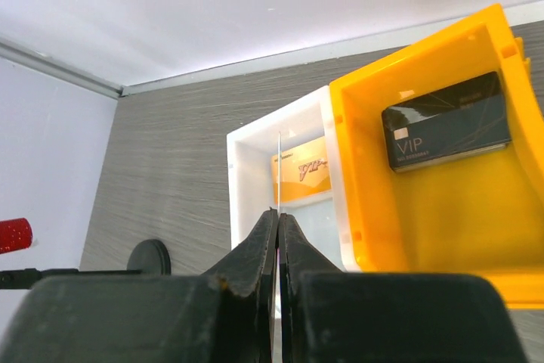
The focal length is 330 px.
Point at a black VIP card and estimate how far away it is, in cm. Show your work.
Position in the image: (445, 126)
Edges: (436, 91), (454, 159)
Apparent size = √((454 - 436)² + (159 - 91)²) = 70 px
Actual size ≈ 5.7 cm
Depth = focal length · actual size / apparent size = 330 · 5.7 / 70 = 26.9 cm
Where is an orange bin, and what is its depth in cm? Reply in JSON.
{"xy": [483, 215], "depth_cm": 24.4}
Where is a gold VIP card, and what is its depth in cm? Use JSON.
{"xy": [304, 178], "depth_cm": 31.9}
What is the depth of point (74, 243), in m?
0.73
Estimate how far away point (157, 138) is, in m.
0.57
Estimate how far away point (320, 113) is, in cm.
28.1
